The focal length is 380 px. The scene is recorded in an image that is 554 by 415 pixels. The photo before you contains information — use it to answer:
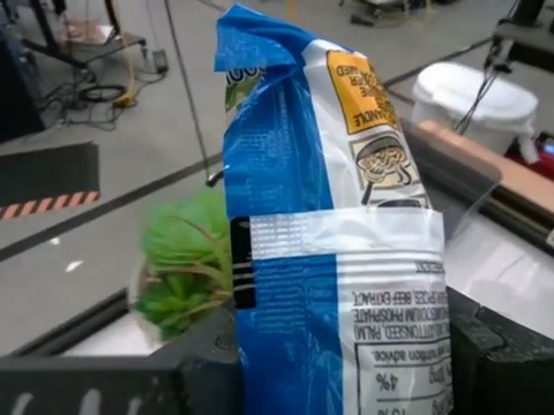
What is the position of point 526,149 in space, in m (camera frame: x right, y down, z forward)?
(0.947, -0.222, 1.335)

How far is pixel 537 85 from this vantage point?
98.85 inches

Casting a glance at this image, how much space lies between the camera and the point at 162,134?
7.277 feet

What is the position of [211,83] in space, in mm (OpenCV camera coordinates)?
(-453, -875, 2685)

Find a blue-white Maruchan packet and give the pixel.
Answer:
(328, 173)

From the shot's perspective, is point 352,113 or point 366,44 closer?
point 352,113

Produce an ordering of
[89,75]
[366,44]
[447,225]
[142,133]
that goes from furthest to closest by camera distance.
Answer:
[366,44] > [89,75] > [142,133] > [447,225]

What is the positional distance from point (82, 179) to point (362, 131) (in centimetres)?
208.9

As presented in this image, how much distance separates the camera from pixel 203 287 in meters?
0.276

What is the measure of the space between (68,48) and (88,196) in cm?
151.0

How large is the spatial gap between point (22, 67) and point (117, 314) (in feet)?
7.337

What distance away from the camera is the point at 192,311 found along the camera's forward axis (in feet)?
0.906

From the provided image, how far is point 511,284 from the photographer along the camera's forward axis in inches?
17.87

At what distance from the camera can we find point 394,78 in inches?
106.42

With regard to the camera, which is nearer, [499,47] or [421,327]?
[421,327]

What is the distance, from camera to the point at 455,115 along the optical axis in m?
1.256

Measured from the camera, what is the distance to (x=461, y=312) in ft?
0.220

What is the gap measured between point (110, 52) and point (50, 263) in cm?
181.4
